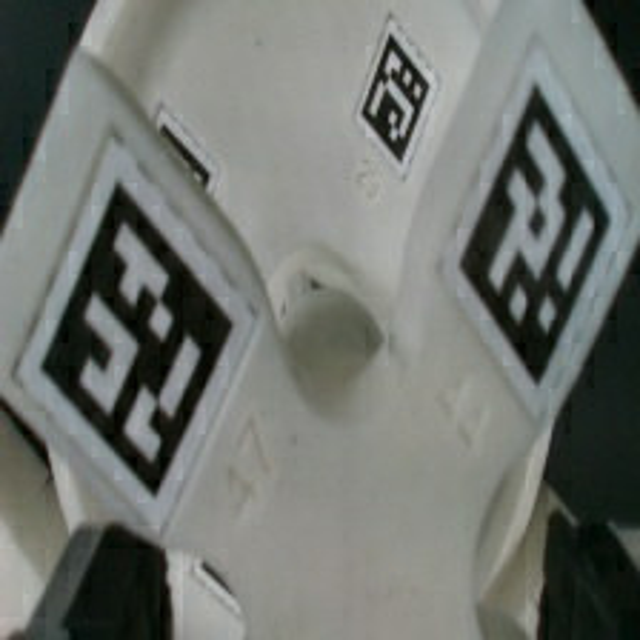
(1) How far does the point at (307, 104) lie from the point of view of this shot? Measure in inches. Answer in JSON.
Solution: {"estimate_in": 7.0}
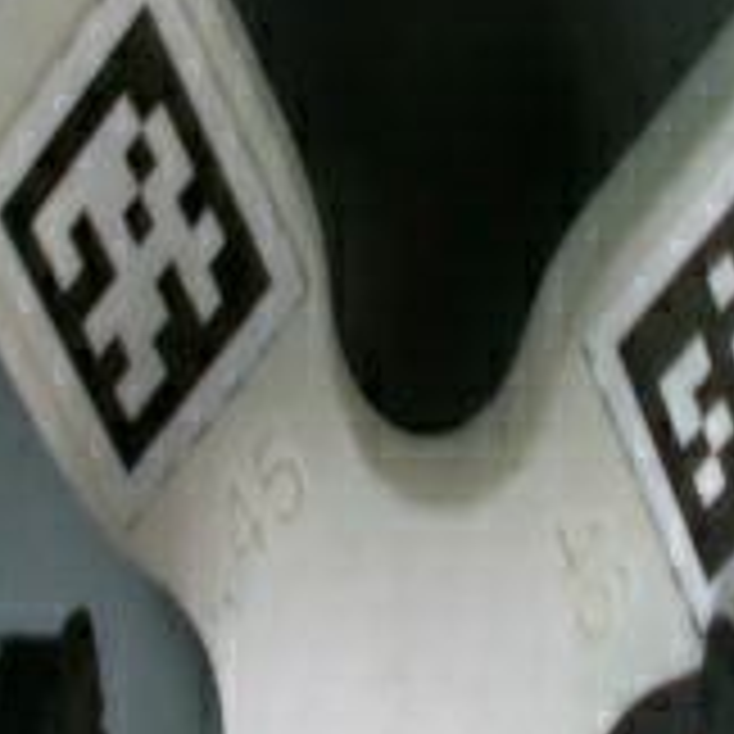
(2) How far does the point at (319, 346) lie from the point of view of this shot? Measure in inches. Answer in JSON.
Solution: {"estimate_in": 3.0}
